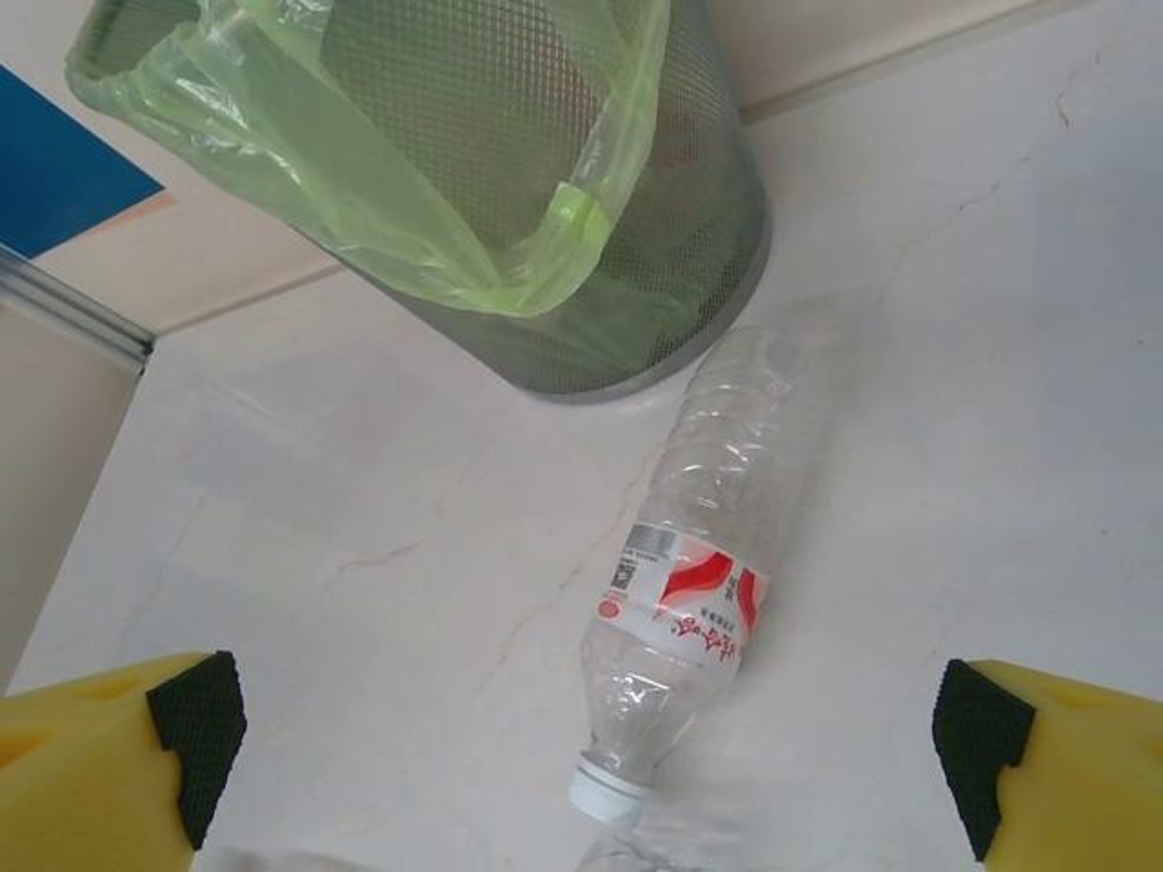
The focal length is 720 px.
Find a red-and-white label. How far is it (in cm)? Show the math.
Pixel: (680, 594)
Opposite edges: (619, 567), (753, 628)
Size in pixels = √((753 - 619)² + (628 - 567)²) = 147 px
Real size ≈ 6.2 cm
Distance from the camera = focal length × real size / size in pixels = 720 × 6.2 / 147 = 30.4 cm
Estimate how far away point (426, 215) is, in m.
0.26
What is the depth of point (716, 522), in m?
0.30
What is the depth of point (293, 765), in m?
0.43
